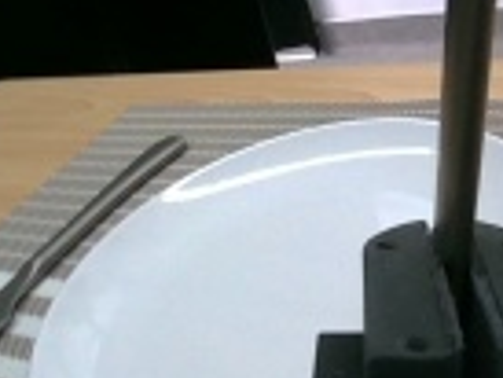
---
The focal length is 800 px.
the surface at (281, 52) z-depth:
2.050 meters
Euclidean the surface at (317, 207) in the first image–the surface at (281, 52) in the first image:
1.747 meters
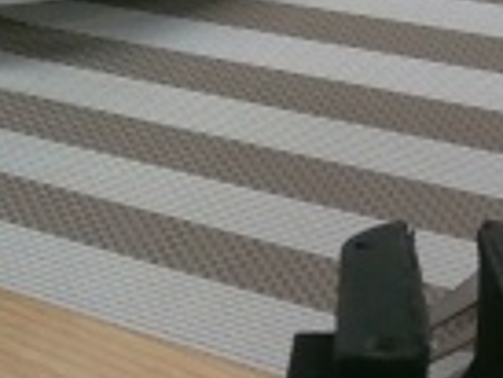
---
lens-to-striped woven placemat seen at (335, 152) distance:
0.168 meters
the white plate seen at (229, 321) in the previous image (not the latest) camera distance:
0.300 meters
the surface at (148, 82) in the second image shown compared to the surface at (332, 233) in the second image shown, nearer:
the surface at (332, 233) in the second image shown
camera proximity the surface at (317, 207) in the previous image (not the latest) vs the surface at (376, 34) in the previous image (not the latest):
the surface at (317, 207) in the previous image (not the latest)
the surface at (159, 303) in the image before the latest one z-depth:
0.324 meters
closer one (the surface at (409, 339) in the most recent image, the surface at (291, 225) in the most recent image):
the surface at (409, 339) in the most recent image
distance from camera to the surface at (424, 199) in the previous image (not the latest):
0.315 meters
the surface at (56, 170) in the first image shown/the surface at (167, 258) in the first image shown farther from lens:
the surface at (56, 170) in the first image shown
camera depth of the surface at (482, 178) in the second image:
0.155 meters
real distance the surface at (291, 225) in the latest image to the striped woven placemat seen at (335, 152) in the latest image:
0.020 meters
